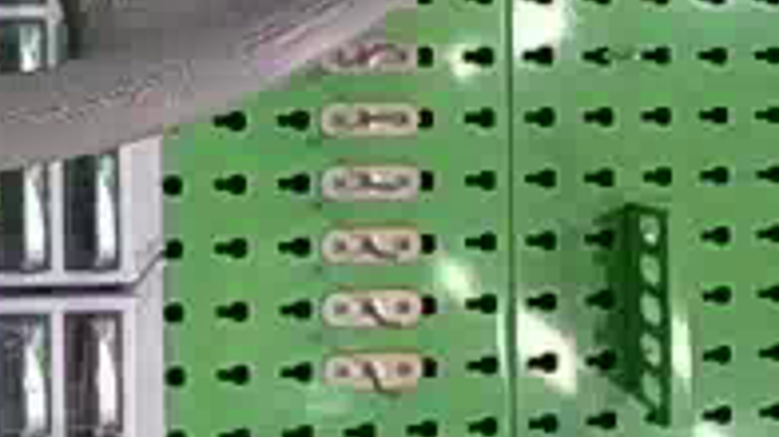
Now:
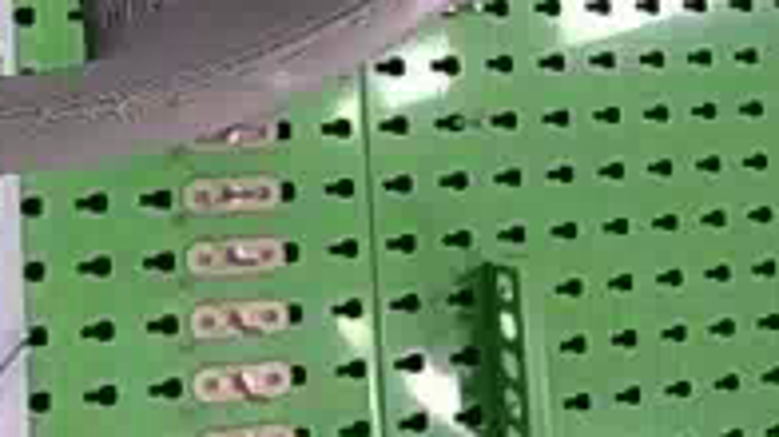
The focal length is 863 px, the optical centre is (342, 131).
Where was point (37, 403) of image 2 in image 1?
[171, 314]
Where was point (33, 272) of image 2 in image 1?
[172, 186]
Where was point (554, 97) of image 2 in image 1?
[711, 33]
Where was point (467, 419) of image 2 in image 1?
[598, 363]
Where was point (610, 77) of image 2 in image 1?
[775, 14]
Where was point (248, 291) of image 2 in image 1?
[381, 218]
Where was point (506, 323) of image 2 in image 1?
[648, 267]
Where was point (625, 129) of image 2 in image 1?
out of view
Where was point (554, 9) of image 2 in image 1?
out of view
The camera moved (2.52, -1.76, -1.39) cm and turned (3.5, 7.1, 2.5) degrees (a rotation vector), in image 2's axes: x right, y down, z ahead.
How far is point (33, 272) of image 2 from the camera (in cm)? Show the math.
In image 1: (172, 186)
Lens distortion: small
With the camera's turn undone = (172, 186) rotated by (-3.5, -7.1, -2.5) degrees = (60, 252)
Parallax in x = 60 − 33 = 27 px
Pixels from centre = 60 − 342 = -282 px
Depth = (focal length × move right − pixels from centre × move ahead) ÷ parallax = (863 × 2.52 − (-282) × (-1.39)) ÷ 27 = (2174.76 − 391.98) ÷ 27 = 1782.78 ÷ 27 = 66.0 cm
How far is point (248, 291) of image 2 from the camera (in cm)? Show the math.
In image 1: (381, 218)
Lens distortion: small
With the camera's turn undone = (381, 218) rotated by (-3.5, -7.1, -2.5) degrees = (279, 272)
Parallax in x = 279 − 248 = 31 px
Pixels from centre = 279 − 342 = -63 px
Depth = (focal length × move right − pixels from centre × move ahead) ÷ parallax = (863 × 2.52 − (-63) × (-1.39)) ÷ 31 = (2174.76 − 87.57) ÷ 31 = 2087.19 ÷ 31 = 67.3 cm
